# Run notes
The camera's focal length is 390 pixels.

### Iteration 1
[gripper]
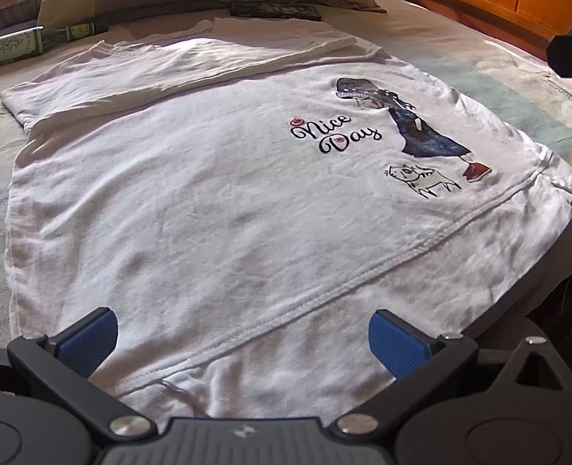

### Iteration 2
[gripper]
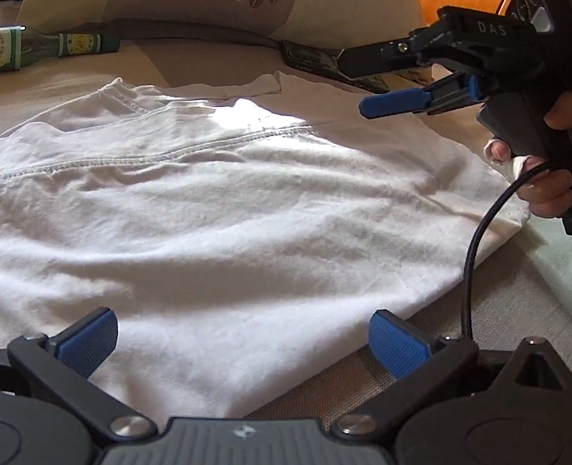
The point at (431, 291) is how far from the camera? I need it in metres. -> Roughly 0.239 meters.
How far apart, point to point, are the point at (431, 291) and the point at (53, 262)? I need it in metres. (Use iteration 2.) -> Roughly 0.224 meters.
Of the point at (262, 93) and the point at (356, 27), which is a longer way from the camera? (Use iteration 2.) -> The point at (356, 27).
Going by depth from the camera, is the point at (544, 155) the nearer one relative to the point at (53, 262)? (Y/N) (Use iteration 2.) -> N.
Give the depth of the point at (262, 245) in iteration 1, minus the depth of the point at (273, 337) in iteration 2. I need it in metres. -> 0.038 meters.
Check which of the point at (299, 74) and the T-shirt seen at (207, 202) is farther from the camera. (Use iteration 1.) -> The point at (299, 74).
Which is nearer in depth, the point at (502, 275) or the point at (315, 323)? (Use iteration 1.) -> The point at (315, 323).
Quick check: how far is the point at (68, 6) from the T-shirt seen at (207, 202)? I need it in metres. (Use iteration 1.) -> Roughly 0.537 meters.
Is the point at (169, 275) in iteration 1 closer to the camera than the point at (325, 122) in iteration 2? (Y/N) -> Y.
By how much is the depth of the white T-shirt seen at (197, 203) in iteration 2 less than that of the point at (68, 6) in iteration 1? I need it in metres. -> 0.261 meters.
